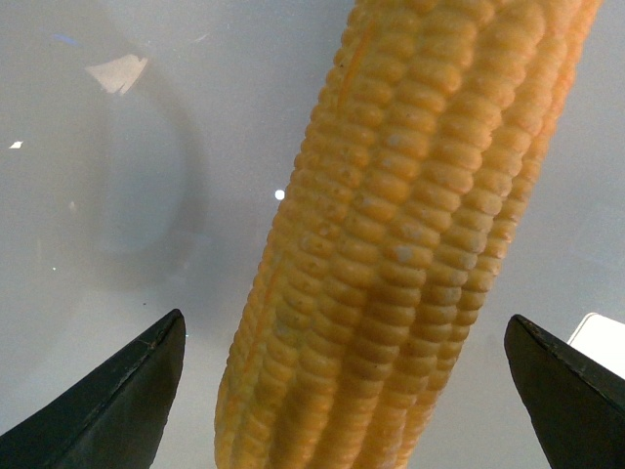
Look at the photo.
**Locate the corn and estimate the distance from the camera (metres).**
[391, 245], 0.066 metres

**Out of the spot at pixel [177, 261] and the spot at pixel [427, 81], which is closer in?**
the spot at pixel [427, 81]

